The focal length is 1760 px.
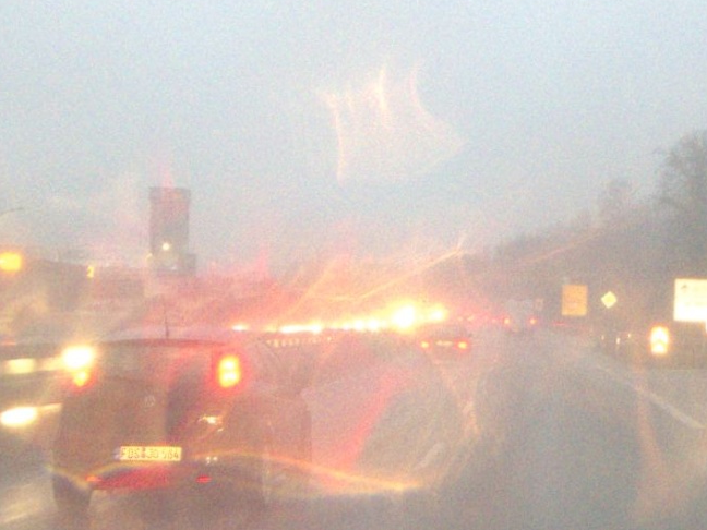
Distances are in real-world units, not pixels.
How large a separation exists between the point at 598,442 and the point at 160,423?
2157 inches

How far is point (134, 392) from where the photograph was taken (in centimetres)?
1271

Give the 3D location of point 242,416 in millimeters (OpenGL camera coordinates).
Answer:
(-782, -1028, -12795)

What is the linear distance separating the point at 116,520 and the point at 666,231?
55.3 m

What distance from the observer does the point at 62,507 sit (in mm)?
12665

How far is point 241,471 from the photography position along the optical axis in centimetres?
1282

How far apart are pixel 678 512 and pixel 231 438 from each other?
5496 cm

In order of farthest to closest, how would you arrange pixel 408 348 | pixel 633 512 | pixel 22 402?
1. pixel 633 512
2. pixel 408 348
3. pixel 22 402

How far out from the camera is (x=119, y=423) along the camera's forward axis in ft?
41.8

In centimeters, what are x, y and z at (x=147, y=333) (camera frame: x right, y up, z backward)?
(-144, -46, -1281)

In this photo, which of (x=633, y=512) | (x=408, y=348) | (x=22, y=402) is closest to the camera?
(x=22, y=402)

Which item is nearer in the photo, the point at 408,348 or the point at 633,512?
the point at 408,348

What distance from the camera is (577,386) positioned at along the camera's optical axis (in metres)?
59.8

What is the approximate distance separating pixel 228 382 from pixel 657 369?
48.1 m

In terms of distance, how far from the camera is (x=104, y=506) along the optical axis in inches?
497

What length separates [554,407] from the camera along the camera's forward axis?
66606mm

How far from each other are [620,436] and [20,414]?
55000 mm

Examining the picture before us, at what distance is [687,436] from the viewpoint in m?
65.8

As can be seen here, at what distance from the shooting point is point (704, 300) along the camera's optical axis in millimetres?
65987

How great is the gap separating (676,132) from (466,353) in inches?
565

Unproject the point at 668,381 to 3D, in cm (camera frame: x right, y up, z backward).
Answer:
(1070, -379, -5944)

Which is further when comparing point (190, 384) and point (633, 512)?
point (633, 512)

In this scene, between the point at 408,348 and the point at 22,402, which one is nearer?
the point at 22,402
